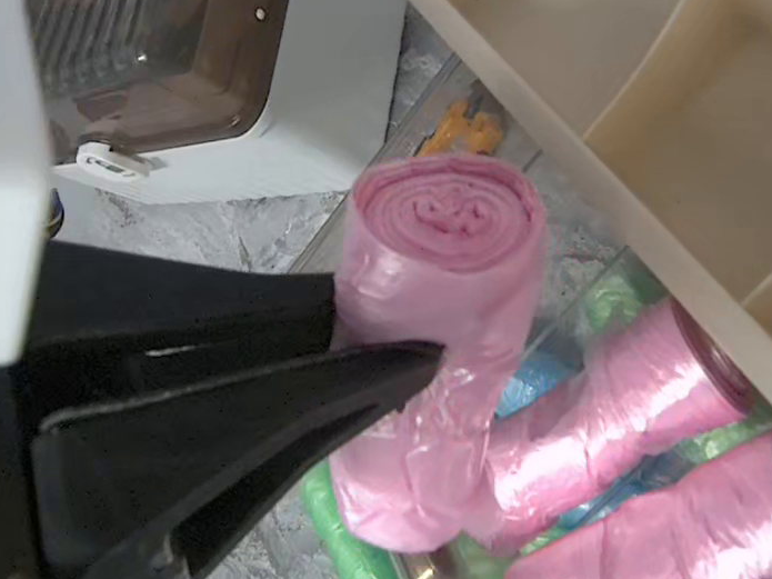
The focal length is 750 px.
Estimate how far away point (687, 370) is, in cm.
20.1
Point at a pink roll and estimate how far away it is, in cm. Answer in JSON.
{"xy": [443, 226], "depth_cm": 17.6}
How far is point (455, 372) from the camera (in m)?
0.19
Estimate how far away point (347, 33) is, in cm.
54.5
